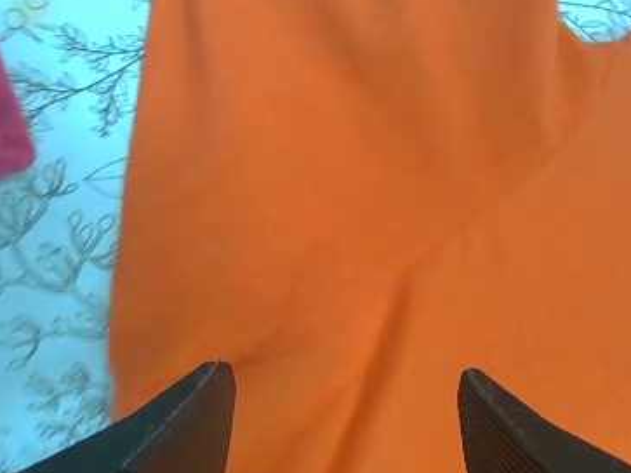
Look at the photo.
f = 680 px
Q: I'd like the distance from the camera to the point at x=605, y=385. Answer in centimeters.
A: 26.4 cm
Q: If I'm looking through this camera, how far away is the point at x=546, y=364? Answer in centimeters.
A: 25.9 cm
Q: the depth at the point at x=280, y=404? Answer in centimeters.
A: 24.0 cm
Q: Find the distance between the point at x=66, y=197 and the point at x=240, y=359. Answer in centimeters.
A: 7.7 cm
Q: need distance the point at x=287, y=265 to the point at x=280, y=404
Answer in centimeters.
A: 5.0 cm
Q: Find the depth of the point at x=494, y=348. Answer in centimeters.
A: 25.5 cm
